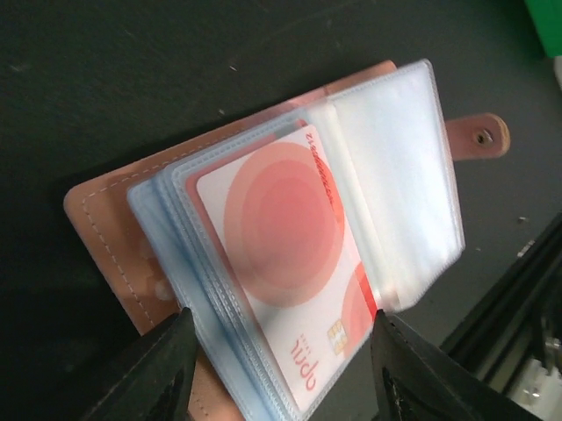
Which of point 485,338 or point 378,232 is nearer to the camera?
point 378,232

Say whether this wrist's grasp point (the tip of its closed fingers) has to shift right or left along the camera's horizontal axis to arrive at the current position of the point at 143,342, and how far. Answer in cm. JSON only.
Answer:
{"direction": "left", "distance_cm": 3.1}

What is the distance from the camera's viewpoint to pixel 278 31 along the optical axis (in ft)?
0.424

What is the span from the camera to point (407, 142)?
0.478ft

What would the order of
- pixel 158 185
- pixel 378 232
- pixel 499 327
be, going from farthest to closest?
pixel 499 327 > pixel 378 232 > pixel 158 185

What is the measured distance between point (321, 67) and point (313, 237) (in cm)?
7.3

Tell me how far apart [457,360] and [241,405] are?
0.639 feet

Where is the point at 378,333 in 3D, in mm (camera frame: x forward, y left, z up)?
(97, -27, -34)

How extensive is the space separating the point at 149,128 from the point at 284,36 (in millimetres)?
67

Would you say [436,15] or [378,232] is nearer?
[378,232]

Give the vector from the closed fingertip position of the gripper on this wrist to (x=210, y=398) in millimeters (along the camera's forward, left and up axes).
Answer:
(6, 22, -22)

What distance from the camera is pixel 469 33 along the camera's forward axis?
0.790 ft

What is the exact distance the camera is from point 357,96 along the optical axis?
0.131 m

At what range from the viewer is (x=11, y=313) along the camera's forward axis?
0.255ft

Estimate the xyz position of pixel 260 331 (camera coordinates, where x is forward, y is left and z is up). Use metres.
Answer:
(0.105, 0.007, -0.036)

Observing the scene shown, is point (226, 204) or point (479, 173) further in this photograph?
point (479, 173)

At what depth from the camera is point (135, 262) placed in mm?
91

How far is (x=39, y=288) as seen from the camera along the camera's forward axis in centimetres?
8.1

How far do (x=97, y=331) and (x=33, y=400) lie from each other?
1.9 centimetres

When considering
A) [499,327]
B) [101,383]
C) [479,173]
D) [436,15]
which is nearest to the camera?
[101,383]

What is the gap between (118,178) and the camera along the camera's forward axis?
9.0cm

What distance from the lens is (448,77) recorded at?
21.8 cm

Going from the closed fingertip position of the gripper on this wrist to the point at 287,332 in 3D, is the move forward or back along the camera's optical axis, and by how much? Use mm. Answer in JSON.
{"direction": "forward", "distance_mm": 17}

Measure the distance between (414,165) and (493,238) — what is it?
0.163m

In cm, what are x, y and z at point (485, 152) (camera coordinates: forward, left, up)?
(16.9, -10.1, 3.0)

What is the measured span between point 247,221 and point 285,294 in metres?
0.028

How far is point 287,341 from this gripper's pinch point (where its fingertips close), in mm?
20
